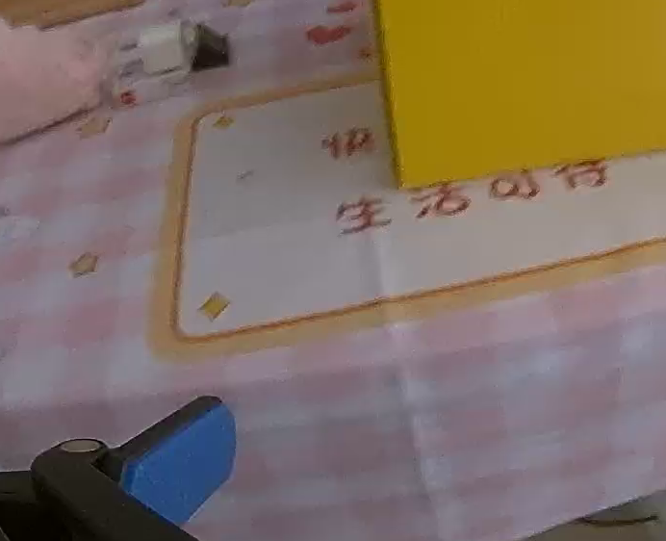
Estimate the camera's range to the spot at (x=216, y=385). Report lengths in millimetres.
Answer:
280 millimeters.
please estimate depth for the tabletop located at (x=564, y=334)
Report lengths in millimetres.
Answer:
271 millimeters.
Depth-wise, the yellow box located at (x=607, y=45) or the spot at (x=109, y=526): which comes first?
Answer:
The spot at (x=109, y=526).
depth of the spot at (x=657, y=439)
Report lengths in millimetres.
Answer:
326 millimeters.
